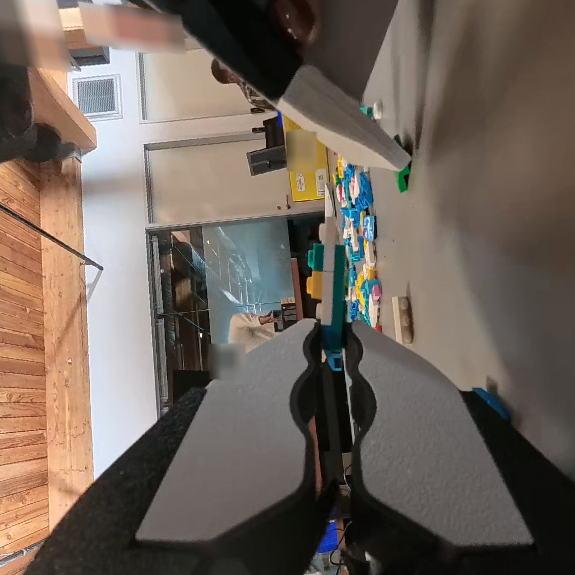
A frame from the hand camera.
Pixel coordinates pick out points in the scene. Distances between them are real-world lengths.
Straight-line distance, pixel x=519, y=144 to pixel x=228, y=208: 15.2 feet.
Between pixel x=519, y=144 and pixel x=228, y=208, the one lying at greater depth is pixel x=228, y=208.
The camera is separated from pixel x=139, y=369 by 13.6 feet.
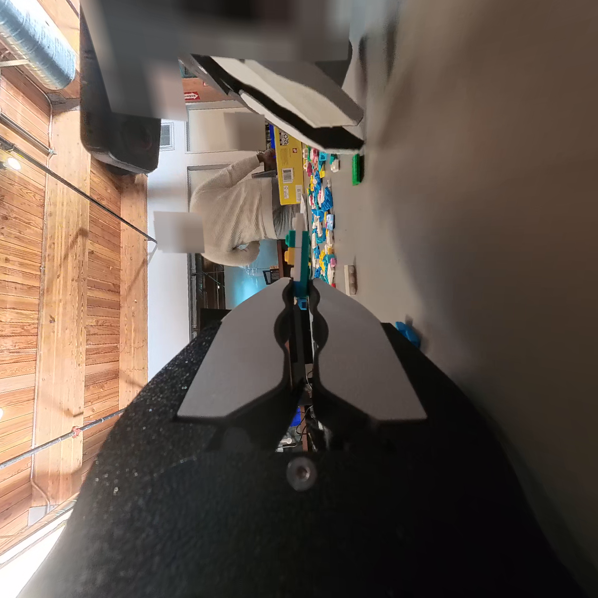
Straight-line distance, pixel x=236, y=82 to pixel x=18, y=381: 11.9 feet.
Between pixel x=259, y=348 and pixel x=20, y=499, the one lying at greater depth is pixel x=20, y=499.
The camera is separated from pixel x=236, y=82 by 0.5 feet.
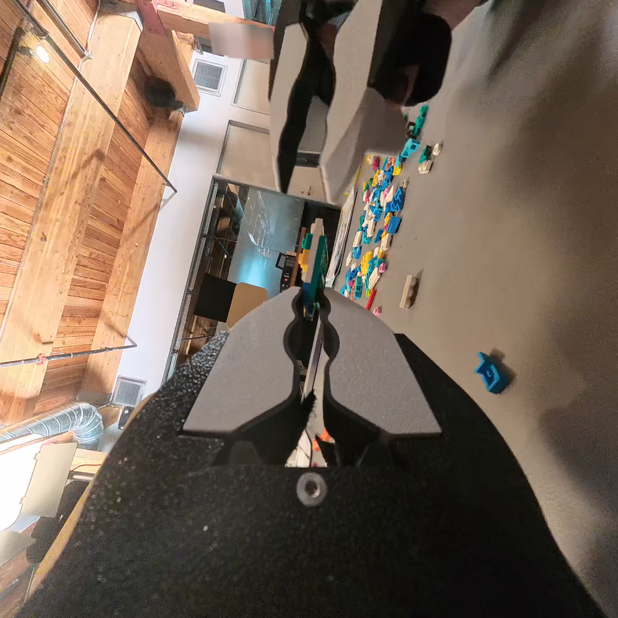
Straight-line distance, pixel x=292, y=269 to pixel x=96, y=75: 10.1 feet.
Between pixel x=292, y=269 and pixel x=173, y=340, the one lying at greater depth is pixel x=173, y=340.
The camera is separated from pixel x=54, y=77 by 8.1 feet.
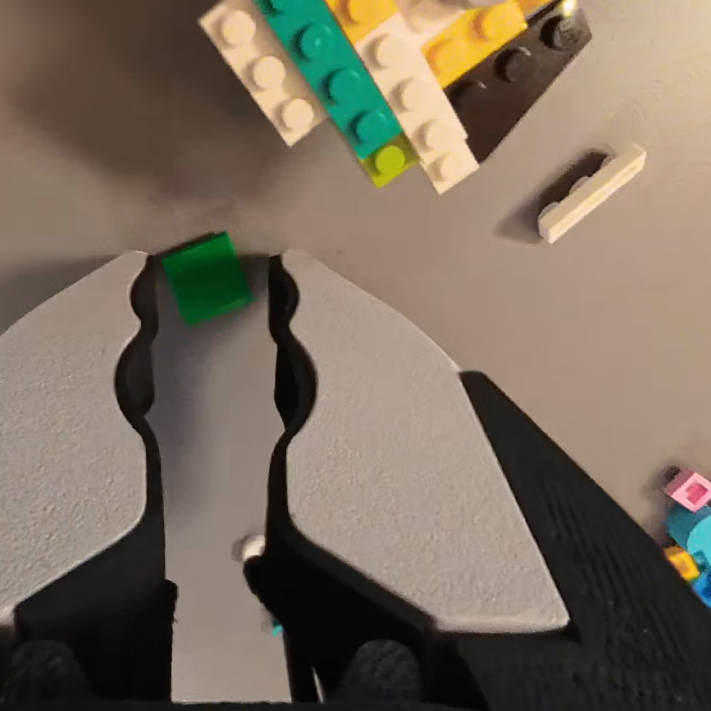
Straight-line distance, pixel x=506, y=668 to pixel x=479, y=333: 0.3 feet.
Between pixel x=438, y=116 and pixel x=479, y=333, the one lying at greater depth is pixel x=479, y=333.
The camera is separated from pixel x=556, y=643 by 0.2 feet.
